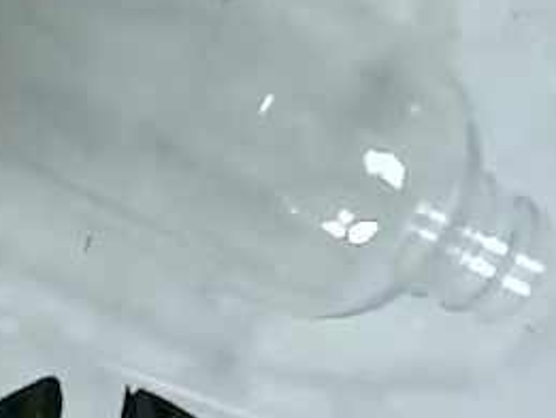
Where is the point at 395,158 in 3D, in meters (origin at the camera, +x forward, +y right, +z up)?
(0.174, 0.020, 0.008)

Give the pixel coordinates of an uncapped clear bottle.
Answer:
(143,84)

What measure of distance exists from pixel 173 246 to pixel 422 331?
0.050m

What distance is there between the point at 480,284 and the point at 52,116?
0.083m

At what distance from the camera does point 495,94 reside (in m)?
0.175

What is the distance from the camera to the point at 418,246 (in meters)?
0.178

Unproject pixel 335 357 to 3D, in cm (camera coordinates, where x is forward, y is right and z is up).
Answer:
(17.9, 1.1, -2.7)

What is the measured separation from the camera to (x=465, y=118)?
175 millimetres

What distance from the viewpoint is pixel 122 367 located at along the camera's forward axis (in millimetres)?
172

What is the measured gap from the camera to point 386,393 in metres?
0.183

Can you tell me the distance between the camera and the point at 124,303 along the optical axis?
0.170 m

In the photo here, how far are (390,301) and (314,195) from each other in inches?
0.99

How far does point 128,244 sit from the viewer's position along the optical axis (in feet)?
0.550

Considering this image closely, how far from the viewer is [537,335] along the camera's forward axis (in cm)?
18.6

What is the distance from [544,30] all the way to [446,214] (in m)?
0.034
